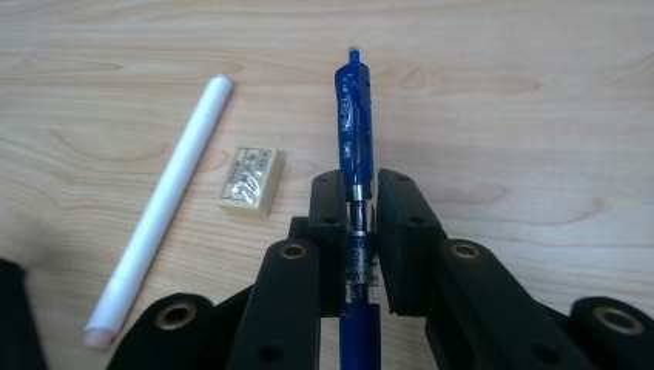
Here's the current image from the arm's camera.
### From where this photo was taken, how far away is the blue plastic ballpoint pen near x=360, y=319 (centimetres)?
Approximately 9.1 centimetres.

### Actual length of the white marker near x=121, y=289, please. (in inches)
That's around 5.7 inches.

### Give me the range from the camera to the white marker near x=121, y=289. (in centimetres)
Somewhere near 14.6 centimetres.

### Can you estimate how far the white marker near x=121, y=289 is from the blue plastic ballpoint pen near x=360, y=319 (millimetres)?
About 114 millimetres apart.

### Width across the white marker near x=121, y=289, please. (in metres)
Looks like 0.012 metres.

